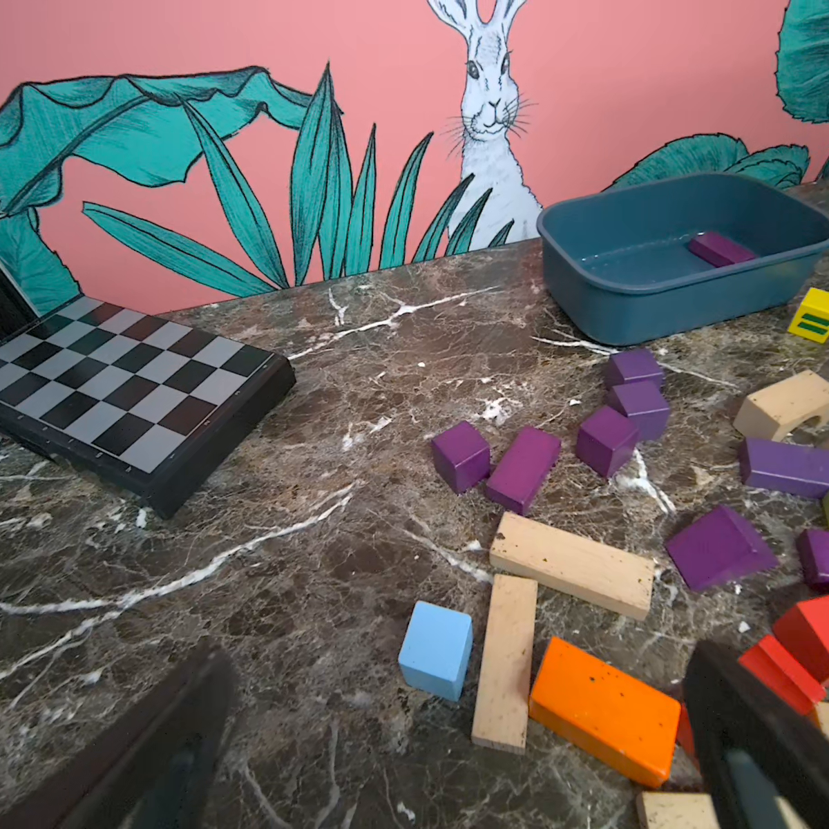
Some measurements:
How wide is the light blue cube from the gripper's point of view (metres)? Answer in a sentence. A grasp on the light blue cube requires a jaw opening of about 0.033 meters.
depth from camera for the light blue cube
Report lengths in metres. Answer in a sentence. The distance between the lens and the light blue cube is 0.221 meters.
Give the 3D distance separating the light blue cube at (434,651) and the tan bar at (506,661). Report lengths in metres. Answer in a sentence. Taking depth into account, the light blue cube and the tan bar are 0.038 meters apart.
